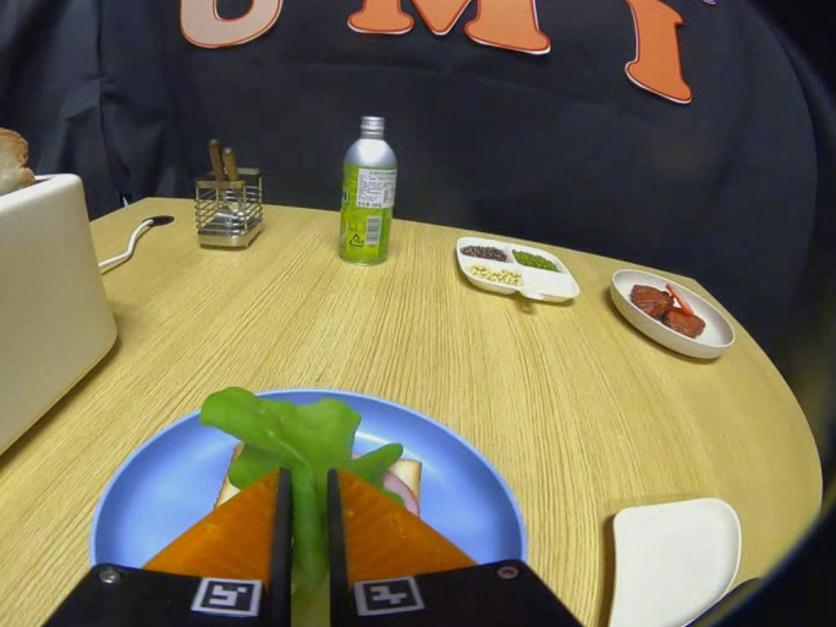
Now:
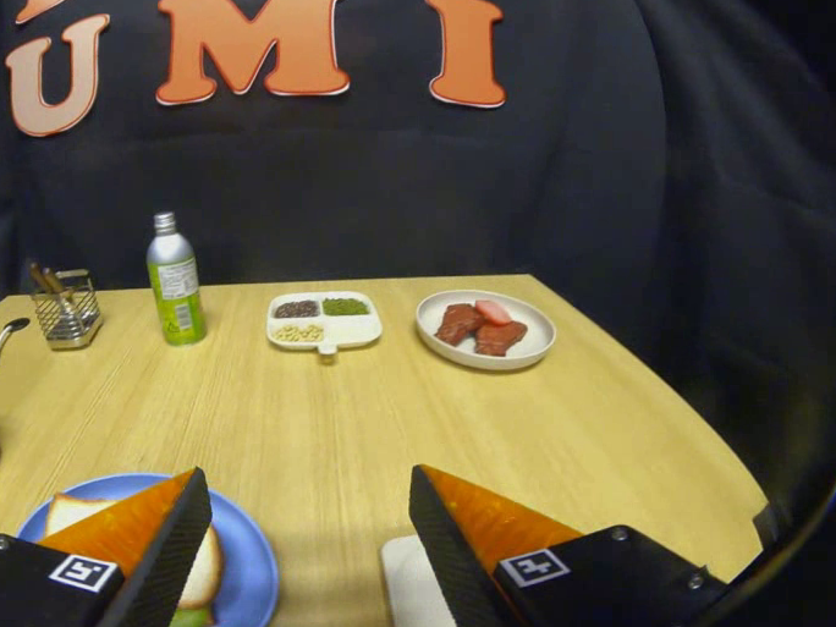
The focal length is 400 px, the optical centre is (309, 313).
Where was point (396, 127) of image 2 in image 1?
[593, 98]
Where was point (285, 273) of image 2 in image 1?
[460, 221]
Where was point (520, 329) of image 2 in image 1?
[699, 323]
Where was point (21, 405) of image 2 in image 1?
[155, 297]
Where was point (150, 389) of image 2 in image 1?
[326, 303]
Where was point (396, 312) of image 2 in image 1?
[583, 279]
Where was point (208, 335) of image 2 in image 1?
[388, 260]
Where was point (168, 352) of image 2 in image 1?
[343, 268]
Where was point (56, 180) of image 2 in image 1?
[224, 93]
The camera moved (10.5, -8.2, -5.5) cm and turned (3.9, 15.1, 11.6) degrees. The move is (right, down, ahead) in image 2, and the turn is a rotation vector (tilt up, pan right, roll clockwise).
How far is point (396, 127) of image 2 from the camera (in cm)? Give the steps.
Same point in image 1: (593, 98)
Lens distortion: too large to triangulate
Depth ~ 65.0 cm
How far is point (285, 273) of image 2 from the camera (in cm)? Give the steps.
Same point in image 1: (460, 221)
Lens distortion: too large to triangulate
Depth ~ 80.8 cm
